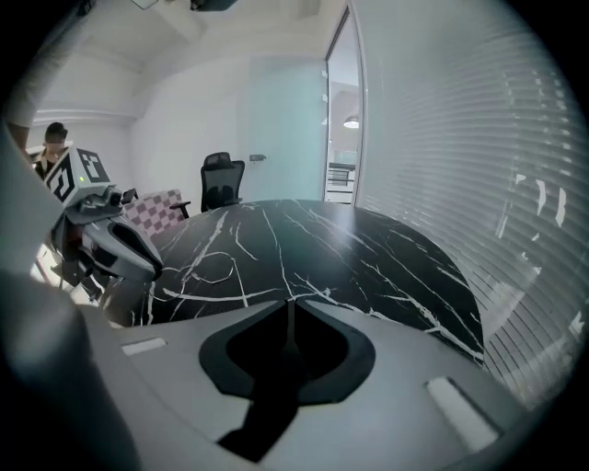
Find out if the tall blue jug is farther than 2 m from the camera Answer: I can't see the tall blue jug here.
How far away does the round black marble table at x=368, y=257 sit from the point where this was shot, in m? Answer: roughly 0.25 m
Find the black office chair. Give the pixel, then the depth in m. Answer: x=222, y=184, 1.34 m
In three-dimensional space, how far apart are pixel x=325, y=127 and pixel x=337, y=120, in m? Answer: roughly 1.55 m
